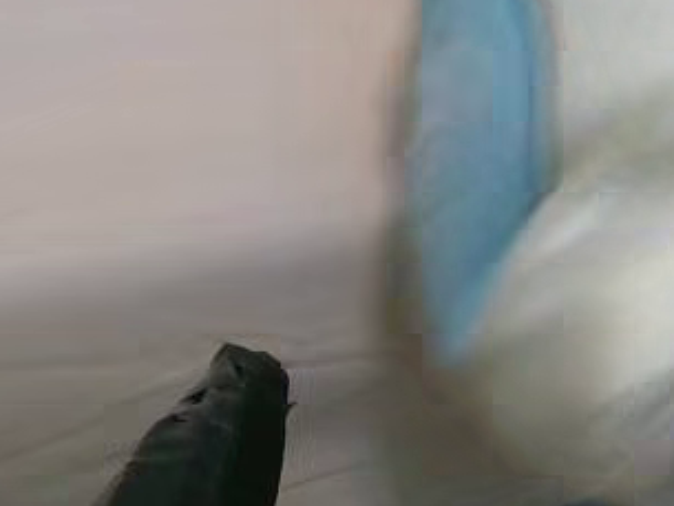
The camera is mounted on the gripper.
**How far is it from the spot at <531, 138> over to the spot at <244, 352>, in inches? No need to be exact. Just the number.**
4

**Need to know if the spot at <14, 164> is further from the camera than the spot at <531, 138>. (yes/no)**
yes

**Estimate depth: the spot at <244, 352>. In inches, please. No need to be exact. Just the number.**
4

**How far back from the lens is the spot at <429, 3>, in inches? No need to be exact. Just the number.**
9

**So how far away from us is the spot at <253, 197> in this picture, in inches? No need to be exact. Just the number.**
8

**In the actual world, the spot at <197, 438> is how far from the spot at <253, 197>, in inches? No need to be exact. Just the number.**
5

